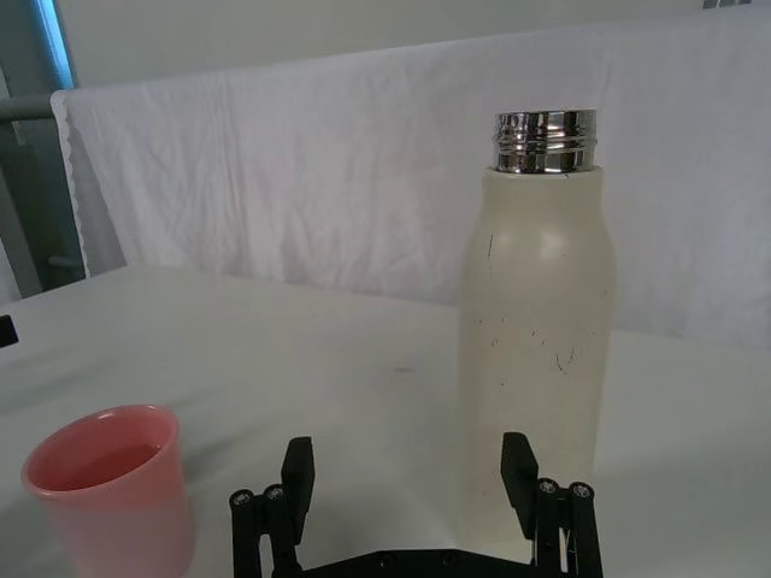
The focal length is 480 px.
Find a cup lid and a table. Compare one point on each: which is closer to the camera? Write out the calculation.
Cup lid: at (546, 142), depth ≈ 15.8 cm
Table: at (302, 349), depth ≈ 51.9 cm
Compare the depths: 15.8 < 51.9
Closer: cup lid
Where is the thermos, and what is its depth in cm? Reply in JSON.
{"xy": [537, 349], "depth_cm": 17.1}
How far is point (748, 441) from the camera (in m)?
0.334
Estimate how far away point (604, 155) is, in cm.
51.1
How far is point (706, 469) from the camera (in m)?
0.310
